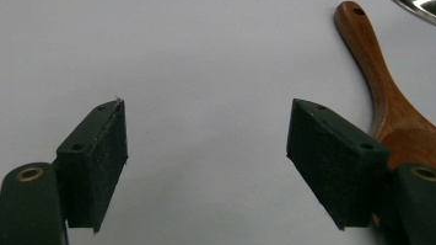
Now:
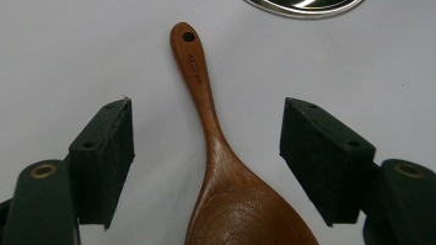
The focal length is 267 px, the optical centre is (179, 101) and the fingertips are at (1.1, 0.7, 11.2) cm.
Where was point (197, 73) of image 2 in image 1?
[369, 37]
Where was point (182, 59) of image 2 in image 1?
[354, 25]
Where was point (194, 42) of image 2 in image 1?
[364, 16]
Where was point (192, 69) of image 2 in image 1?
[364, 34]
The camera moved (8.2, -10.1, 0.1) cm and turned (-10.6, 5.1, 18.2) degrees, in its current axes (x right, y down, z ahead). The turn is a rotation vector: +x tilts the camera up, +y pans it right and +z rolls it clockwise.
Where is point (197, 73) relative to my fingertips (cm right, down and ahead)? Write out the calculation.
Same point in image 1: (369, 37)
Lens distortion: small
Corrected for the turn = (369, 37) rotated by (10.6, -5.1, -18.2) degrees = (312, -68)
Disparity in y = -68 - 73 = -141 px
Pixels from centre = -68 - 101 = -169 px
Depth = (focal length × move down - pixels from centre × move ahead) / disparity = (267 × (-10.1) - (-169) × 0.1) / (-141) = (-2696.7 - (-16.9)) / (-141) = -2679.8 / (-141) = 19.0 cm
Right of the camera = (x - centre x) × depth / focal length = (197 - 179) × 19.0 / 267 = 1.3 cm
Down from the camera = (y - centre y) × depth / focal length = (73 - 101) × 19.0 / 267 = -2.0 cm
From the fingertips = (right, down, depth) - fingertips = (1.3, -2.0, 19.0) - (1.1, 0.7, 11.2) = (0.2, -2.7, 7.8) cm
Between the fingers? no
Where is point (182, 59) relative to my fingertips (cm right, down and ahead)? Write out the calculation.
Same point in image 1: (354, 25)
Lens distortion: small
Corrected for the turn = (354, 25) rotated by (10.6, -5.1, -18.2) degrees = (295, -77)
Disparity in y = -77 - 59 = -136 px
Pixels from centre = -77 - 101 = -178 px
Depth = (focal length × move down - pixels from centre × move ahead) / disparity = (267 × (-10.1) - (-178) × 0.1) / (-136) = (-2696.7 - (-17.8)) / (-136) = -2678.9 / (-136) = 19.7 cm
Right of the camera = (x - centre x) × depth / focal length = (182 - 179) × 19.7 / 267 = 0.2 cm
Down from the camera = (y - centre y) × depth / focal length = (59 - 101) × 19.7 / 267 = -3.1 cm
From the fingertips = (right, down, depth) - fingertips = (0.2, -3.1, 19.7) - (1.1, 0.7, 11.2) = (-0.9, -3.8, 8.5) cm
Between the fingers? no
